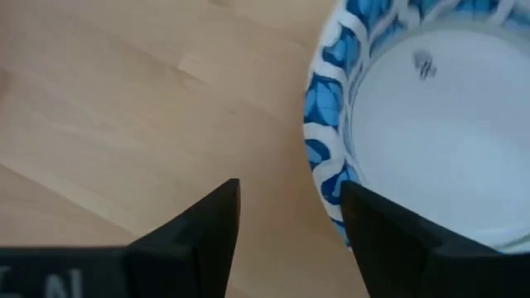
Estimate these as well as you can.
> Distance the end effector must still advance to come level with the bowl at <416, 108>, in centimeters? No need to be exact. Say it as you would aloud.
five centimetres
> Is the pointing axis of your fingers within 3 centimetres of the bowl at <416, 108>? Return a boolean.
false
